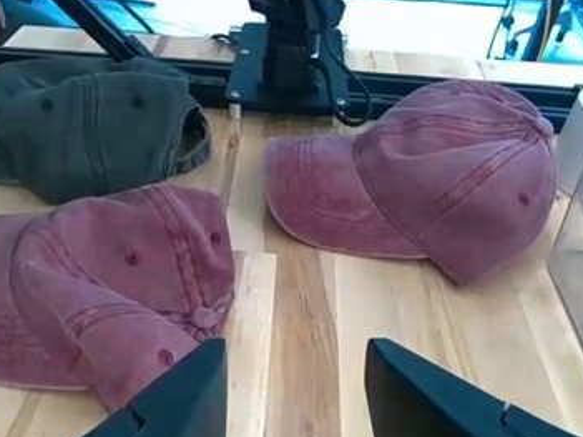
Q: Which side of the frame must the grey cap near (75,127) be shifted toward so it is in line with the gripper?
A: Right
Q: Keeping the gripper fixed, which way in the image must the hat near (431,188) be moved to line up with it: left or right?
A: Left
